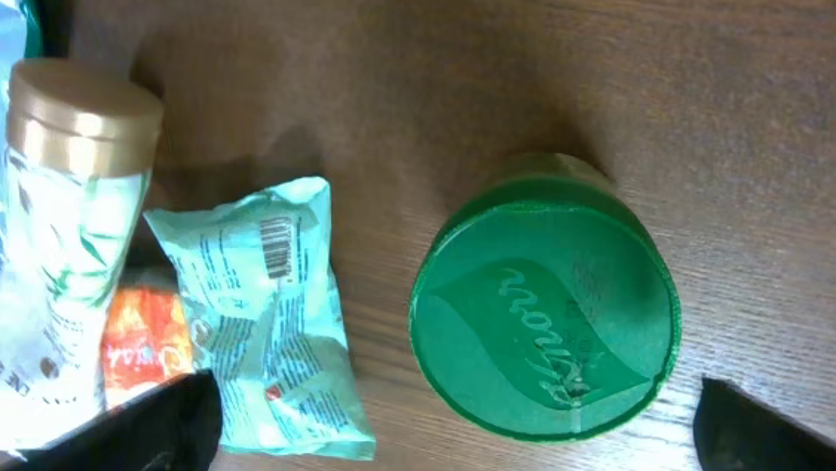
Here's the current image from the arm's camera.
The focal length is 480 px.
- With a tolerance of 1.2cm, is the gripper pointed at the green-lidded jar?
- No.
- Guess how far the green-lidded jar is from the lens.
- Looks like 12cm.
